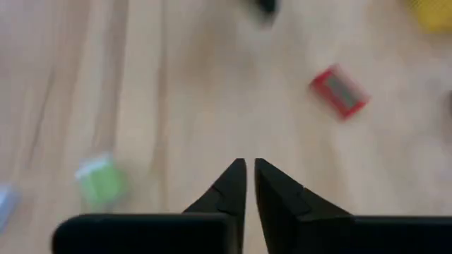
Width of the small grey display located at (341, 89) please. Report lengths in meters.
0.063 meters
Tell me how far into the scene the small grey display located at (341, 89) sits, measured from the camera. Report lengths in meters.
0.281 meters
